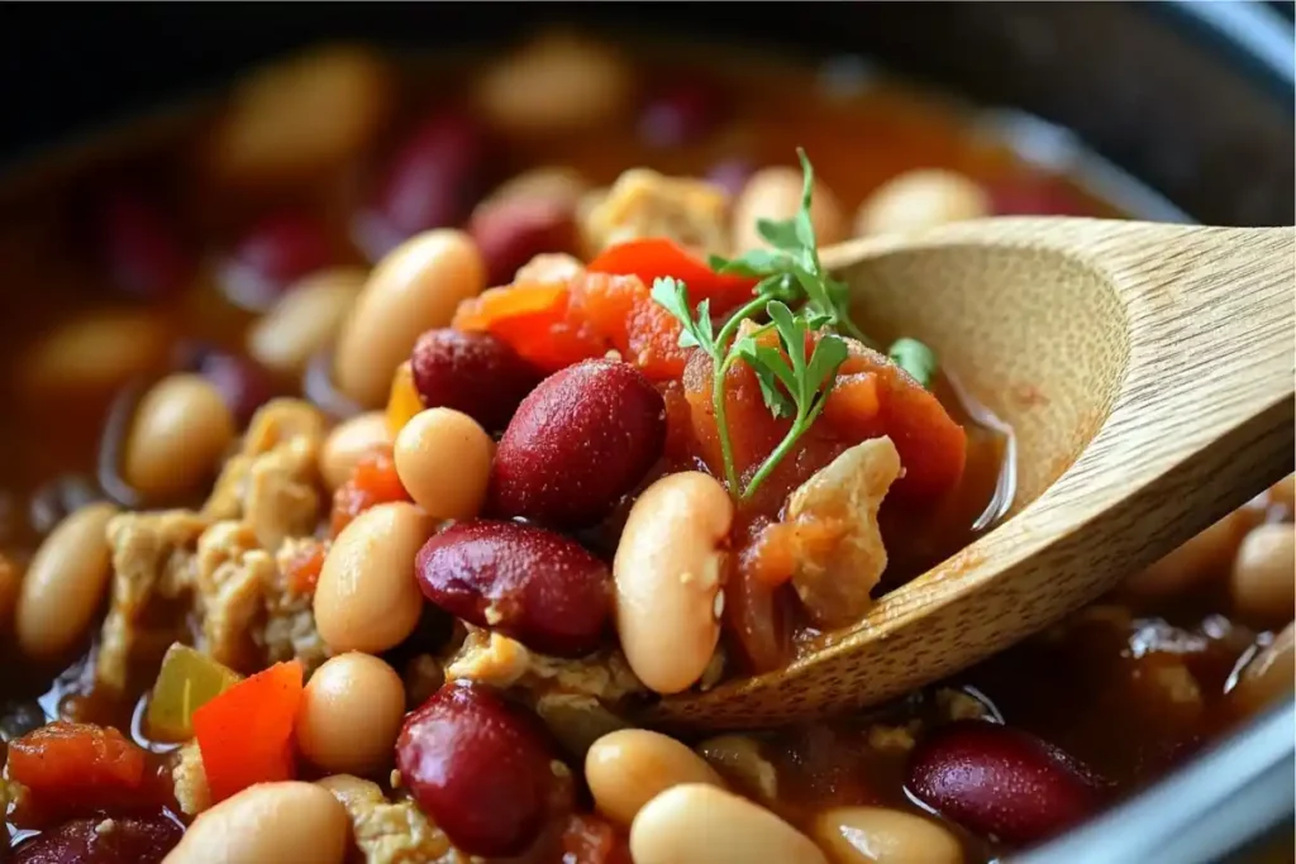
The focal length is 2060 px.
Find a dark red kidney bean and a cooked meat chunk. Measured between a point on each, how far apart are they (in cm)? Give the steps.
Dark red kidney bean: pixel (1003, 783), depth ≈ 15.3 cm
Cooked meat chunk: pixel (851, 528), depth ≈ 15.1 cm
Gap in the image plane ≈ 2.2 cm
Depth gap = 15.3 - 15.1 = 0.2 cm
Total distance = sqrt(gap in the image plane^2 + depth gap^2) = sqrt(2.2^2 + 0.2^2) = 2.2 cm
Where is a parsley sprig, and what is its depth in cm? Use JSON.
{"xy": [790, 329], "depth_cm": 15.2}
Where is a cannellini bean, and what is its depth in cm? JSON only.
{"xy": [671, 578], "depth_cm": 14.8}
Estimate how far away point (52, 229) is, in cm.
21.1
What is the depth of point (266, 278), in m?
0.21
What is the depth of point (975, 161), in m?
0.21
